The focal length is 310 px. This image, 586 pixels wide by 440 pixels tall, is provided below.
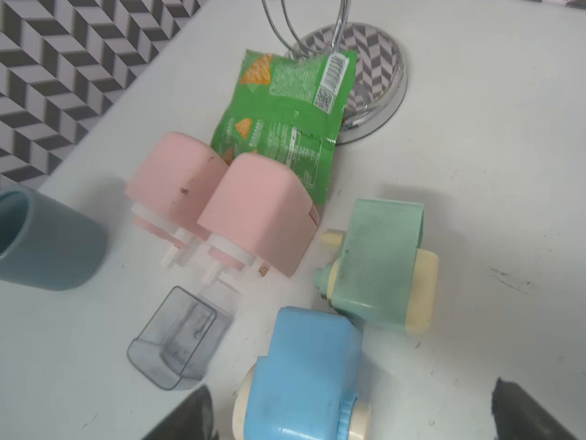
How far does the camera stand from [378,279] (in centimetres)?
20.6

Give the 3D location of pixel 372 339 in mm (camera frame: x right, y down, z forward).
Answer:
(63, 86, 236)

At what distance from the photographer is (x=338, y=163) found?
31.5 cm

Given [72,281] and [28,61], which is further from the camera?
[28,61]

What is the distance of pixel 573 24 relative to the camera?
1.005 ft

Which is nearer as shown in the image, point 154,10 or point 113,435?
point 113,435

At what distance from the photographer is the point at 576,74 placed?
0.28 m

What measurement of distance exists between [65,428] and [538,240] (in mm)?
416

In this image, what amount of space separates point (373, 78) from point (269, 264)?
0.750 feet

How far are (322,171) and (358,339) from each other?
0.14 metres

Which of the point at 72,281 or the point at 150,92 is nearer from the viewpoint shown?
the point at 72,281

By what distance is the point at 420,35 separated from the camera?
14.18 inches

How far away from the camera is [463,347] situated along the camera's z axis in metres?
0.22

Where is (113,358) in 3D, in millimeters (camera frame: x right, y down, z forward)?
(-157, 115, 298)

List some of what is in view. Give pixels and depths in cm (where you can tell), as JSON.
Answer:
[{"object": "clear grey tray", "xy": [177, 338]}, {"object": "blue sharpener", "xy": [303, 386], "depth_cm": 18.8}]

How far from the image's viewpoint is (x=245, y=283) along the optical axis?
28.7cm

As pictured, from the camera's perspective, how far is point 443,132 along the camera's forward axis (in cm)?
29.8

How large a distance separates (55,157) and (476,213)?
533 millimetres
